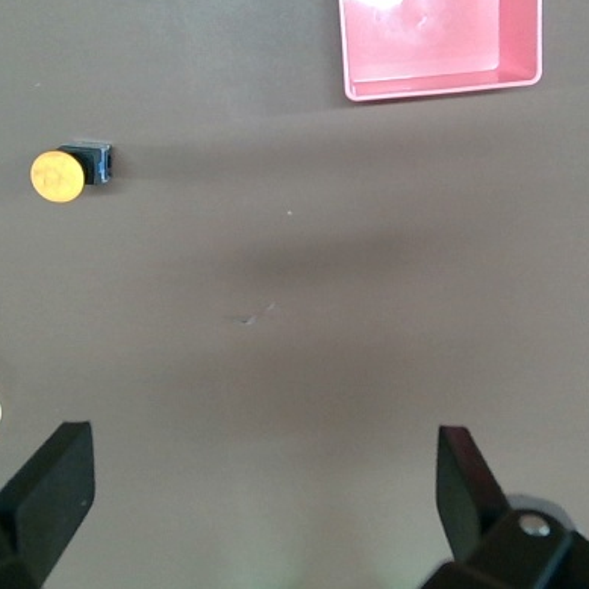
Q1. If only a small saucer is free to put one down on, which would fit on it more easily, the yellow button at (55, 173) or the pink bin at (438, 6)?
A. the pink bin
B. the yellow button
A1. B

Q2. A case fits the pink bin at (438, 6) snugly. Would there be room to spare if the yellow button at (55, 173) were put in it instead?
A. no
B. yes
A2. B

